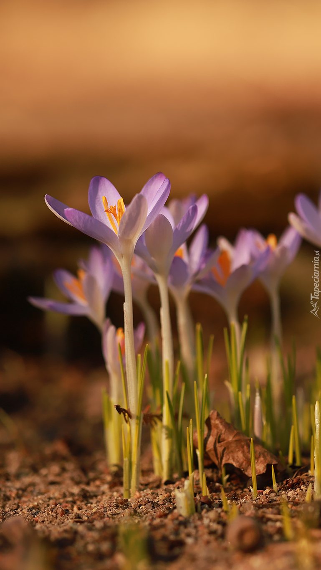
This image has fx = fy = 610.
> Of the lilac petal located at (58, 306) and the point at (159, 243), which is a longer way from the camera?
The lilac petal located at (58, 306) sits farther back.
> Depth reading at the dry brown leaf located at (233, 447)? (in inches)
8.7 in.
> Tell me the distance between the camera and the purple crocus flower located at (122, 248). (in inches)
8.0 in, roughly.
